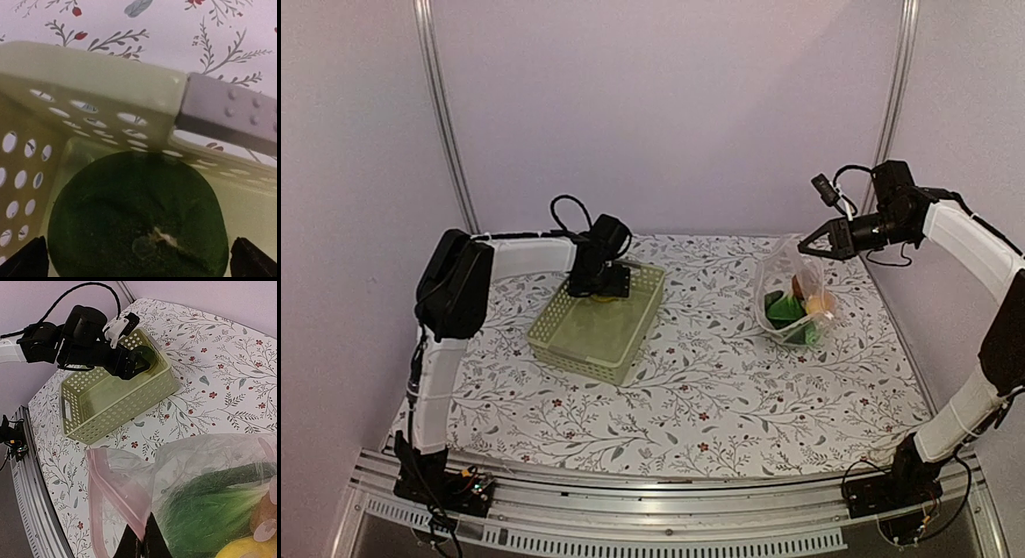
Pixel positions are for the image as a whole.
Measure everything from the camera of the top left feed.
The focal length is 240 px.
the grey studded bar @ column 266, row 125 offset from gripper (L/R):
Right: 29 mm.
